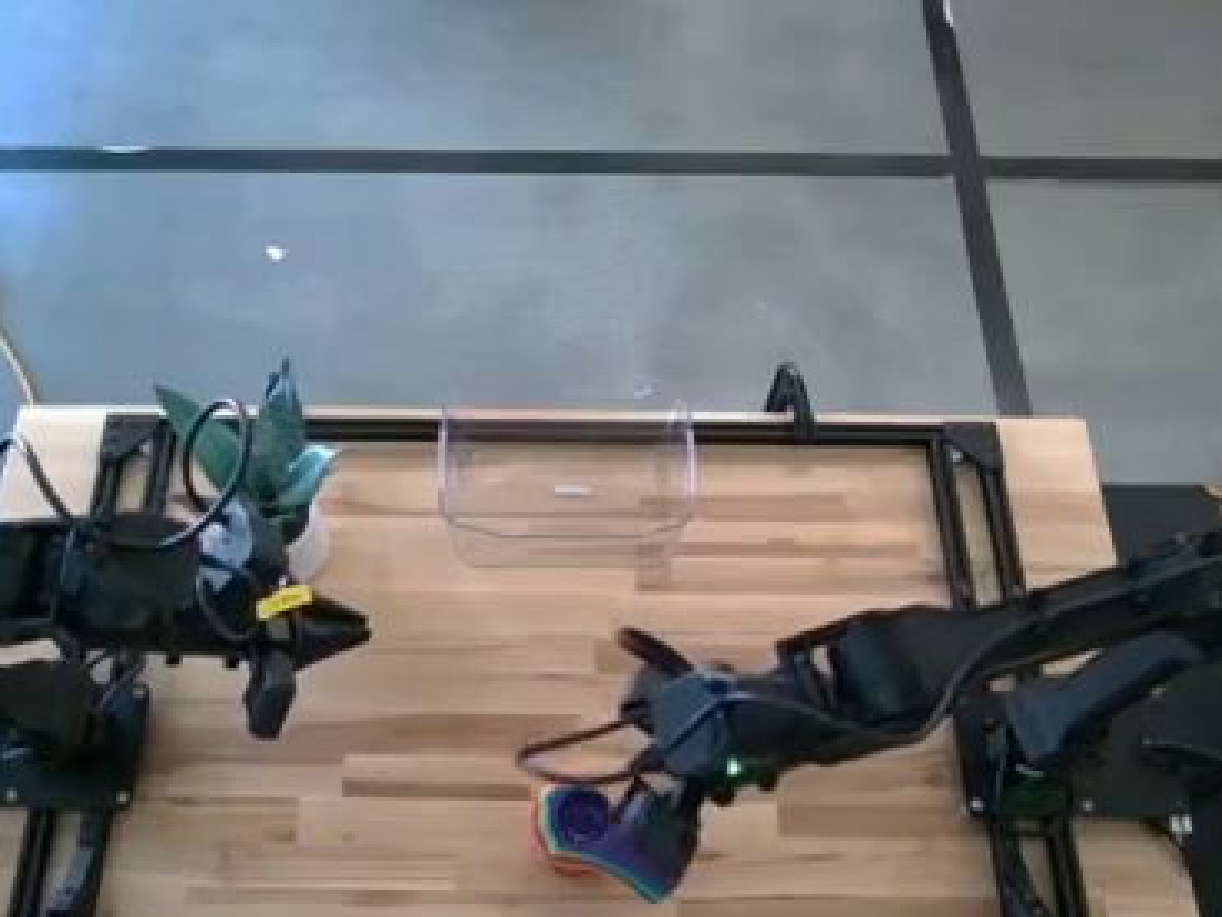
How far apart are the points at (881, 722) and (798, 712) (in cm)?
4.9
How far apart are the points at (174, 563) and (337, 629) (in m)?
0.16
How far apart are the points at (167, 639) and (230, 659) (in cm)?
5.3
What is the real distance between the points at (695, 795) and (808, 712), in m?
0.14
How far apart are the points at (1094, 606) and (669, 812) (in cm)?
29.1
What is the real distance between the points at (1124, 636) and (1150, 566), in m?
0.04
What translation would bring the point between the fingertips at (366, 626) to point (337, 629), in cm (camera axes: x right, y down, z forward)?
-1.7, 0.2, -3.1
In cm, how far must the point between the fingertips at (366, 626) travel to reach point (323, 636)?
4.5
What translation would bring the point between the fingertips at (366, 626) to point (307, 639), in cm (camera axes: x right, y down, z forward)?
-3.8, 0.9, -3.7
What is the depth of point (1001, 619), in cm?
63.8
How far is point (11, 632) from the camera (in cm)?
67.0
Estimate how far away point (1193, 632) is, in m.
0.65
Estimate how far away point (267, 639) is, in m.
0.73
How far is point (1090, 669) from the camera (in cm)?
83.0
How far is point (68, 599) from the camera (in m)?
0.66
